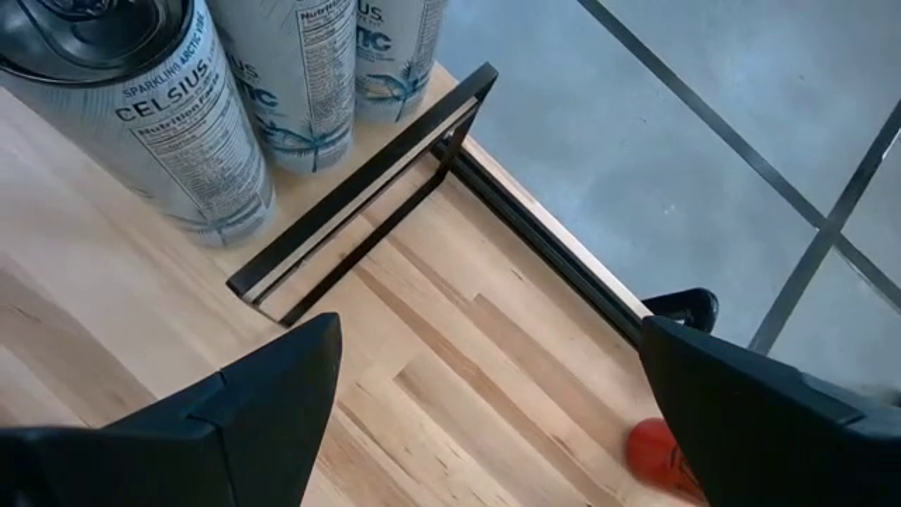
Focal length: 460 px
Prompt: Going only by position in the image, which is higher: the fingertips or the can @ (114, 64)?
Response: the can @ (114, 64)

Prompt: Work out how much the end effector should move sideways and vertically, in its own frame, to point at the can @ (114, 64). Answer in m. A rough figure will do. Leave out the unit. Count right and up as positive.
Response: (-0.10, 0.06)

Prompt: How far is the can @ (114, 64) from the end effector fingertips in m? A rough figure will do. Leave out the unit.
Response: 0.12

